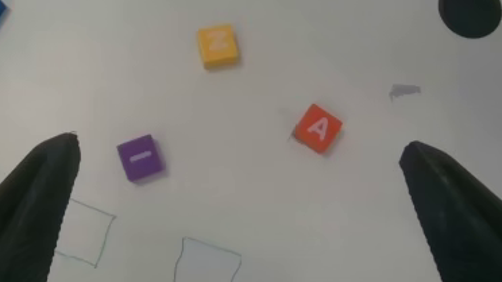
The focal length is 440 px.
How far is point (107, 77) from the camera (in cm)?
37.7
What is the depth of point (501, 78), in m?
0.390
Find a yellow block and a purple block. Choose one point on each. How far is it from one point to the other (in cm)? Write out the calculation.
Yellow block: at (216, 38), depth ≈ 36.8 cm
Purple block: at (138, 151), depth ≈ 35.3 cm
Gap in the image plane ≈ 11.5 cm
Depth gap = 36.8 - 35.3 = 1.5 cm
Total distance = √(gap in the image plane² + depth gap²) = √(11.5² + 1.5²) = 11.6 cm
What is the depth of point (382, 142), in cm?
37.7
